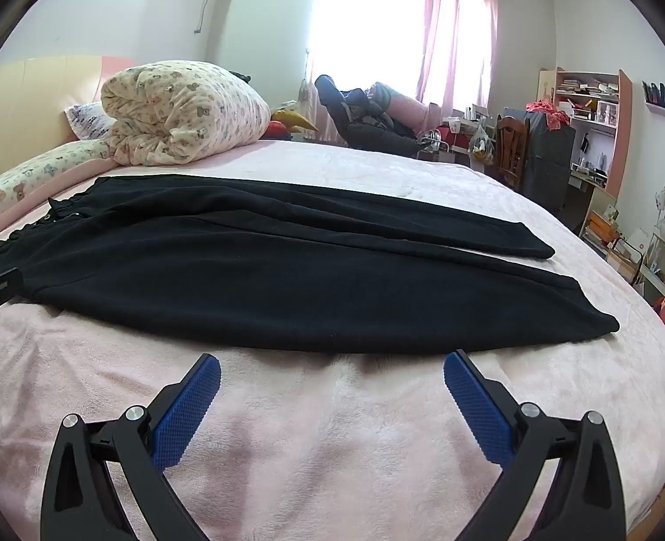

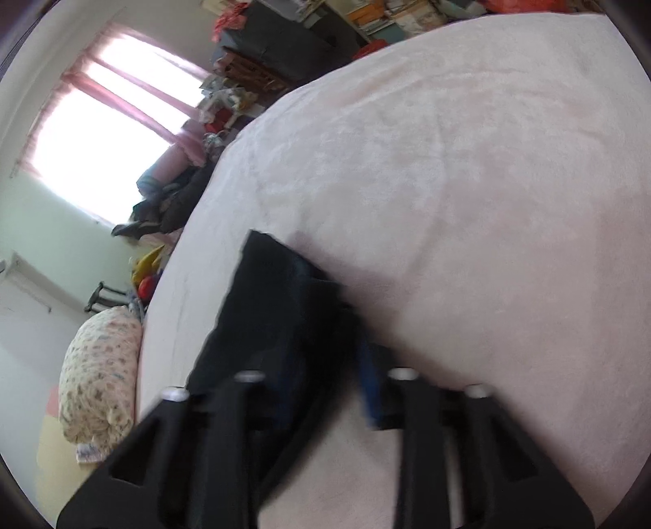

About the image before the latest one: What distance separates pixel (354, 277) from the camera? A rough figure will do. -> 24 cm.
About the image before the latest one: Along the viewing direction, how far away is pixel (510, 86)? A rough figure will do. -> 181 cm.
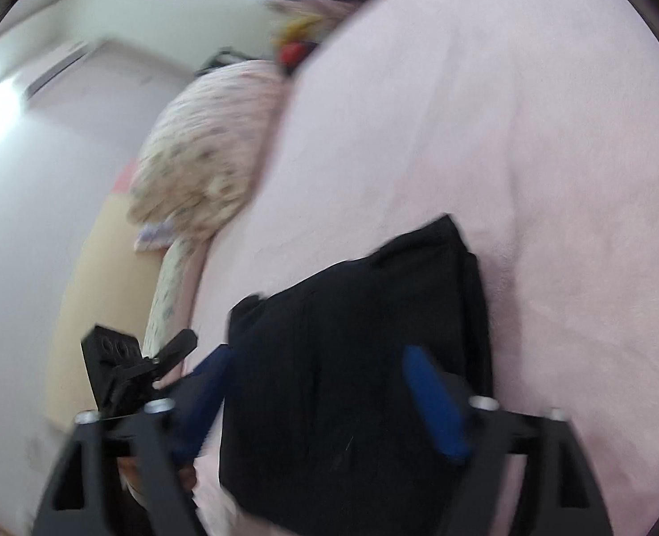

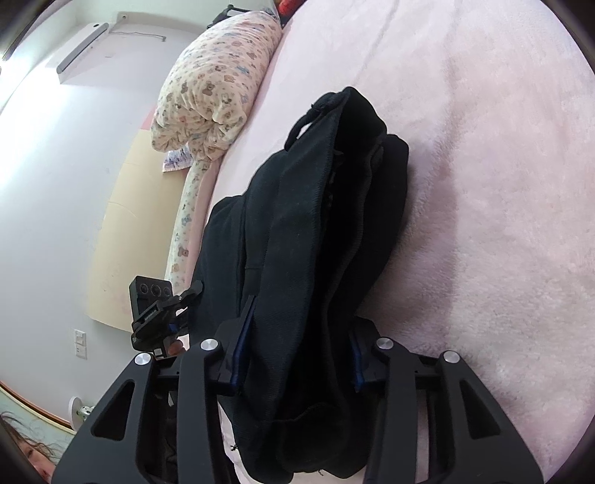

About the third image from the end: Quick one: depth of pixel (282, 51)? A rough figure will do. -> 112 cm.
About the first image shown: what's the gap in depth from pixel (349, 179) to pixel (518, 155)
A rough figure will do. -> 80 cm.
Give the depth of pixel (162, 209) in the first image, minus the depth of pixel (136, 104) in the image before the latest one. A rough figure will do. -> -114 cm.
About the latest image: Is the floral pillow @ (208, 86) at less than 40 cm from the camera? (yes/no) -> No.
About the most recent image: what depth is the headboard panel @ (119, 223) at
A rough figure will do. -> 101 cm.
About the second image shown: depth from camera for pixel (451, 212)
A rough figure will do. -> 11 cm.
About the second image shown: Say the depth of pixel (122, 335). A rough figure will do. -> 81 cm.
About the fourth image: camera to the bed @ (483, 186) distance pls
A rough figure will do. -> 7 cm.
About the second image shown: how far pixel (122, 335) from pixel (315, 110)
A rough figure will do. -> 114 cm.
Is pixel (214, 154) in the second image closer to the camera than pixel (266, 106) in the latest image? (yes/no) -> No.
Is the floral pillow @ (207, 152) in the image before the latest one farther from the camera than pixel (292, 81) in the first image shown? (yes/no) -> No.
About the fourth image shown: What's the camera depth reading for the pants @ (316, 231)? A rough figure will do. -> 8 cm.
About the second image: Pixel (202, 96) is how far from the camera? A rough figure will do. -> 177 cm.
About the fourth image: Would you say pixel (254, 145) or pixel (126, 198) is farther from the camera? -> Pixel (126, 198).
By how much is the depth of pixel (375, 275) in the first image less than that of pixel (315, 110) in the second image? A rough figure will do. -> 8 cm.
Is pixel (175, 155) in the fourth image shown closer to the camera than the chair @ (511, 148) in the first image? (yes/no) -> Yes.
